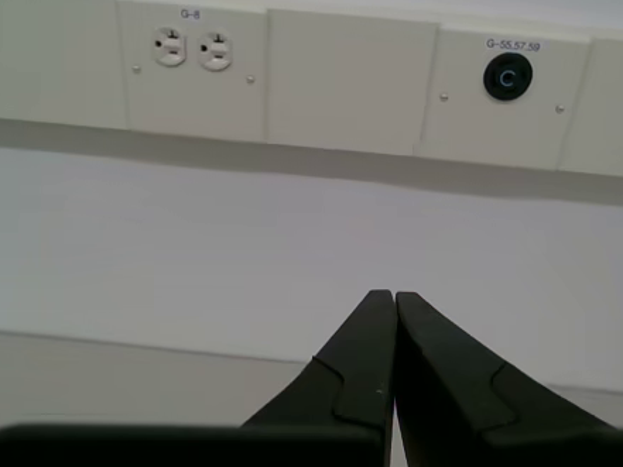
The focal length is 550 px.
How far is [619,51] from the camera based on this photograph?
0.43 metres

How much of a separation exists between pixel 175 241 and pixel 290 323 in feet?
0.53

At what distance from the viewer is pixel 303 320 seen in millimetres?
645

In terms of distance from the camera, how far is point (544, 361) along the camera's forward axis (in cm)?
63.9

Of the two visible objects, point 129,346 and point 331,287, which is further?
point 129,346

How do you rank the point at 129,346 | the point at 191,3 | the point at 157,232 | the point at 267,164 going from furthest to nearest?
the point at 129,346
the point at 157,232
the point at 267,164
the point at 191,3

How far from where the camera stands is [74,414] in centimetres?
59.4

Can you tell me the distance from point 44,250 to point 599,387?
0.67m

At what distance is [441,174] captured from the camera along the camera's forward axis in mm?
540

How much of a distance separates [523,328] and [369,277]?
0.19m

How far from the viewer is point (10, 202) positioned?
604 mm

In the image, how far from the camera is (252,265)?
2.018ft

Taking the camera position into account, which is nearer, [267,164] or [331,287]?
[267,164]

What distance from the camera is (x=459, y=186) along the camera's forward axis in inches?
21.44

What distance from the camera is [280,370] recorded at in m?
0.66

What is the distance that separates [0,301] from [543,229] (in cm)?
62.5

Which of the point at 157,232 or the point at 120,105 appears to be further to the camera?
the point at 157,232

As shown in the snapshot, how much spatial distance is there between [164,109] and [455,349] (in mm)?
460

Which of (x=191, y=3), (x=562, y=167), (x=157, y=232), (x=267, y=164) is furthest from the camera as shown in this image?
(x=157, y=232)

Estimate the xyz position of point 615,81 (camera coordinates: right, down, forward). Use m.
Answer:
(0.256, -0.128, 0.441)

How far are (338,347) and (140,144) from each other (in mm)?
518

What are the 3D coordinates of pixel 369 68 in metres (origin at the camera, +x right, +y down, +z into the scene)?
(0.049, -0.139, 0.456)

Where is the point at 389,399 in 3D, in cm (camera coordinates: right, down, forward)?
(0.9, 2.0, 6.6)
